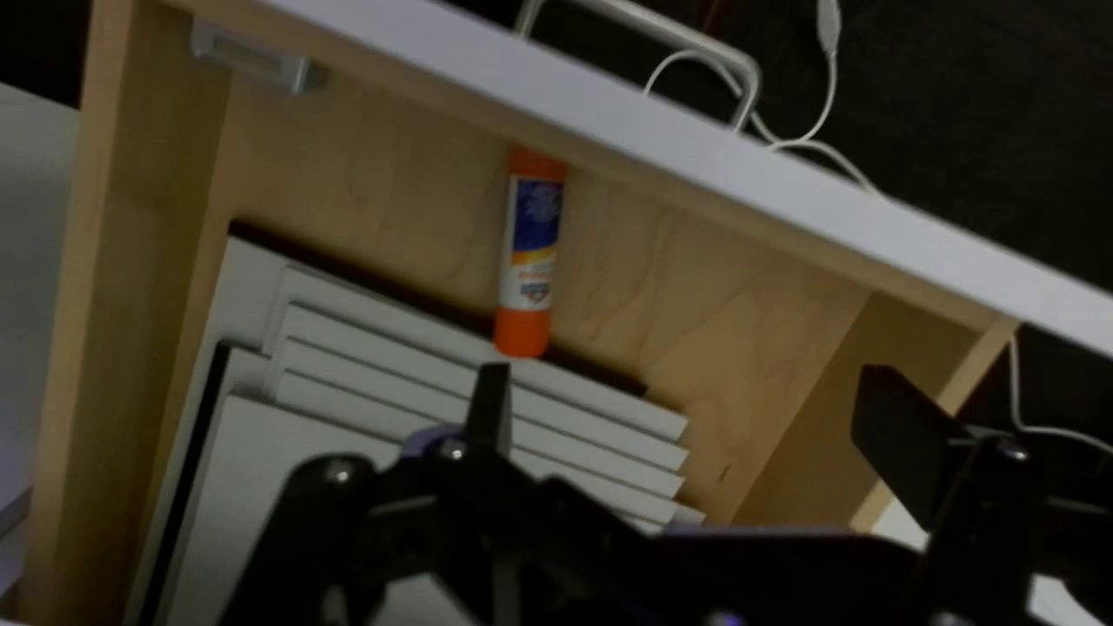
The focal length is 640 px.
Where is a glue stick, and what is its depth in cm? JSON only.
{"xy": [531, 253], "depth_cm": 30.0}
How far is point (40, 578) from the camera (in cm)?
29.7
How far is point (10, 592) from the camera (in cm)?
30.5
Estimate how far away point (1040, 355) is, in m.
1.21
